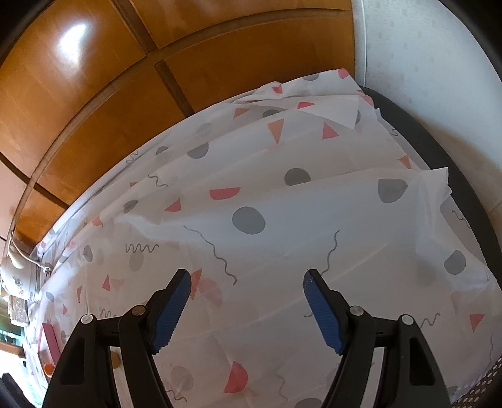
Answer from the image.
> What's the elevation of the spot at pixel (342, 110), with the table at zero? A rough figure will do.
About 28 mm.
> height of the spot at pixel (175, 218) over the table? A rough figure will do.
About 23 mm.
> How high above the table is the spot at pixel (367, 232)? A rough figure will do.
About 16 mm.
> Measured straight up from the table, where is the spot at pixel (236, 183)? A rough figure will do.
About 0 mm.
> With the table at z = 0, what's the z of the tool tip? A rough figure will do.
About 57 mm.
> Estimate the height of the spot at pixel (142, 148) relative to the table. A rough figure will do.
About 26 mm.
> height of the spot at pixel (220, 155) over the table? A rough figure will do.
About 22 mm.
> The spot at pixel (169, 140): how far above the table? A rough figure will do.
About 15 mm.
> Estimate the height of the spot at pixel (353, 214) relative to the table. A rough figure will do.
About 30 mm.
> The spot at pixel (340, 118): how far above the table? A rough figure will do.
About 23 mm.
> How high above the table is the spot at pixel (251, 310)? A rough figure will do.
About 0 mm.
